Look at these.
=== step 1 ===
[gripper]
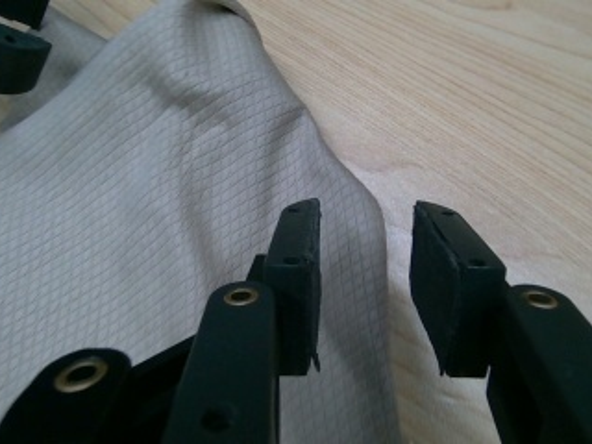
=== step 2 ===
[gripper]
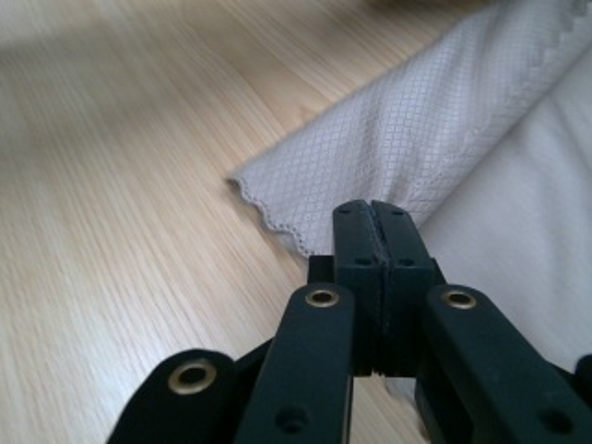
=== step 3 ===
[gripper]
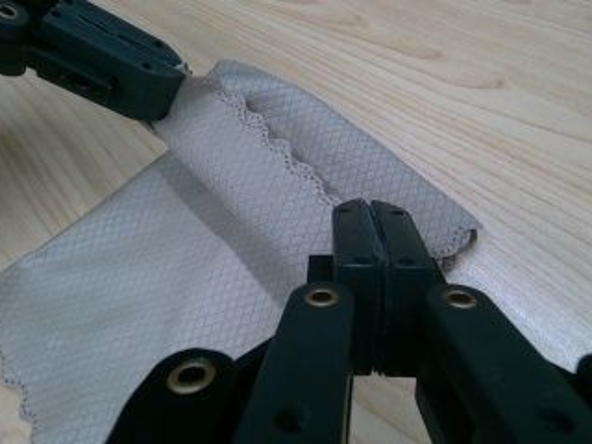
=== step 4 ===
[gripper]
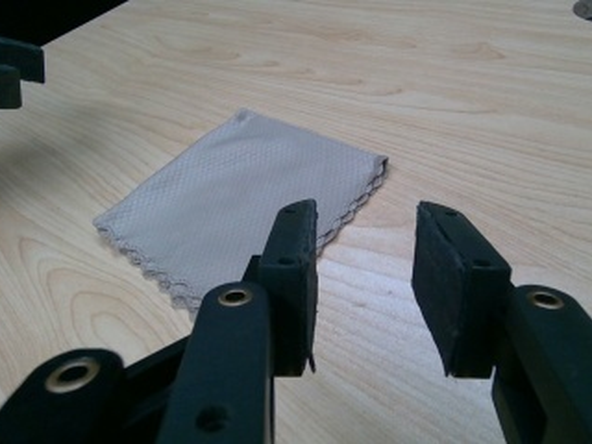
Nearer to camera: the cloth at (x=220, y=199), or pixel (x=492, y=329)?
Pretty sure it's pixel (x=492, y=329).

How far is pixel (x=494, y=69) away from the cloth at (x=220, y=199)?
~20.1 cm

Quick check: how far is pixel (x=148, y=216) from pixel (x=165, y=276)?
It's about 5.0 cm.

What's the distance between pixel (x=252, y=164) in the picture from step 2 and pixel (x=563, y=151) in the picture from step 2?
The distance is about 12.0 cm.

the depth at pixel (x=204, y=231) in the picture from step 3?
Somewhere near 15.3 cm.

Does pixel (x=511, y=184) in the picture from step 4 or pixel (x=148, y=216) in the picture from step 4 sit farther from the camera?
That would be pixel (x=148, y=216) in the picture from step 4.

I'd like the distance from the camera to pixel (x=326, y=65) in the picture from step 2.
Looks like 18.9 cm.

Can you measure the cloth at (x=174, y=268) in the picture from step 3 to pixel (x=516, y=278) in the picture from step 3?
approx 11.8 cm

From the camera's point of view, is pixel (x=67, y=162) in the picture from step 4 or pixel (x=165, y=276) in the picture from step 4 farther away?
Probably pixel (x=67, y=162) in the picture from step 4.

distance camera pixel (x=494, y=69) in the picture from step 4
About 26.0 cm.

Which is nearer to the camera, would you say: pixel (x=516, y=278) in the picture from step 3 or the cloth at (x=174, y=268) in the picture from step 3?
Pixel (x=516, y=278) in the picture from step 3 is the nearer one.

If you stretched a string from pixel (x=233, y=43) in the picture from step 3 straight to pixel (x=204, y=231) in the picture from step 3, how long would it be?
Best guess: 12.1 cm.

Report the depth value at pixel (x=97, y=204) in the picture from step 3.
About 18.3 cm.

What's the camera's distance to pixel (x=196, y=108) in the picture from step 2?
Roughly 18.0 cm.

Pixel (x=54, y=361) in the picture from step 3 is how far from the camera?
I'd say 14.9 cm.

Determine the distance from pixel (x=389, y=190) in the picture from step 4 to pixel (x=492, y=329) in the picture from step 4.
About 15.2 cm.

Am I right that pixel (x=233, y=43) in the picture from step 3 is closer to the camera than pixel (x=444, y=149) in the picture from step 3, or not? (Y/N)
N

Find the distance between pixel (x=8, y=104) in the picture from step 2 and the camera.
I'd estimate 19.3 cm.

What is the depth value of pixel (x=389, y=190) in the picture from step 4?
It's roughly 21.2 cm from the lens.

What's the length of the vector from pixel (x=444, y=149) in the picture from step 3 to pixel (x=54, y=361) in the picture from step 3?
16.5 cm or so.

